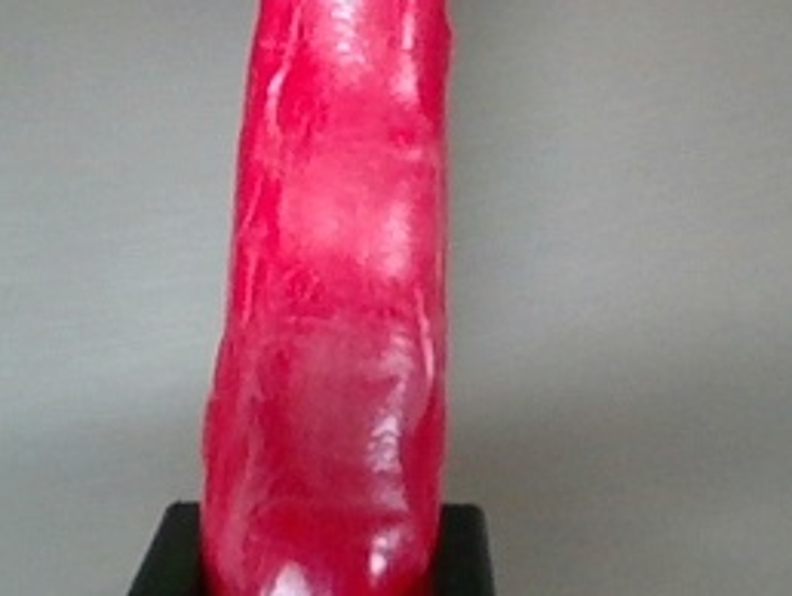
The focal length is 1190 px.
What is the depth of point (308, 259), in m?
0.14
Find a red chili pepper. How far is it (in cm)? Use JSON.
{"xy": [320, 431], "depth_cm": 13.7}
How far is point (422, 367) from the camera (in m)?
0.14
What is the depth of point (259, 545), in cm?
13.4
